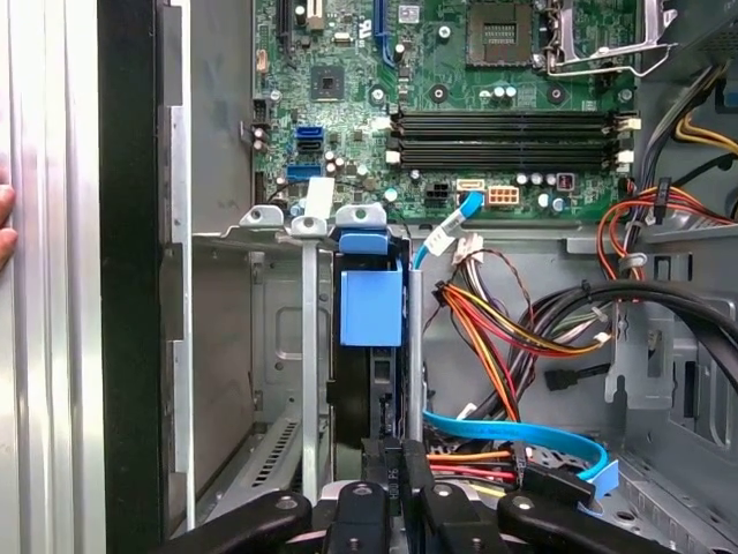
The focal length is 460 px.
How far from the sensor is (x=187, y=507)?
15.1 cm

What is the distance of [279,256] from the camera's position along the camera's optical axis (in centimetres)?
31.1

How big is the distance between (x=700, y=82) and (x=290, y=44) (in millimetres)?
254

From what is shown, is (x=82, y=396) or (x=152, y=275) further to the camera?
(x=82, y=396)

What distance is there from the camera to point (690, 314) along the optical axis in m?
0.217

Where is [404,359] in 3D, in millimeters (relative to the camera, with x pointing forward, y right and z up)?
(167, 13, -28)

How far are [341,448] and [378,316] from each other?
0.163 feet

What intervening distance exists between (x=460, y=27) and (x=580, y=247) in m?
0.161

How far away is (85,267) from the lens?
321 mm

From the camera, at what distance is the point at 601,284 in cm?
25.0

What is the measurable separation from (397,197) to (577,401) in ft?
0.606

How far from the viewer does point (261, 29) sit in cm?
29.2

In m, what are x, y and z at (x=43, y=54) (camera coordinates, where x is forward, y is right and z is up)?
(0.316, -0.229, 0.160)

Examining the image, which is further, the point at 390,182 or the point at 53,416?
the point at 53,416

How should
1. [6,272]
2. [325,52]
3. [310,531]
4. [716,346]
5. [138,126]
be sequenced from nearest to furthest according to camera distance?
[310,531] < [138,126] < [716,346] < [325,52] < [6,272]

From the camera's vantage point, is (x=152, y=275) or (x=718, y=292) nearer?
(x=152, y=275)

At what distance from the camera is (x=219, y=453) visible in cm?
22.9

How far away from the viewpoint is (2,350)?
325mm

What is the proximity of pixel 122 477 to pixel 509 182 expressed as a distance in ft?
0.840

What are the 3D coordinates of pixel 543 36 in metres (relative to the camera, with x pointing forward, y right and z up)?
(0.288, 0.111, 0.157)

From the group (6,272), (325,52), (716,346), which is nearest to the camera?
(716,346)

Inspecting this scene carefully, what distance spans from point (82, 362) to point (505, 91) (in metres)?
0.344

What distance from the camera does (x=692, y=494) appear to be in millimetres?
236
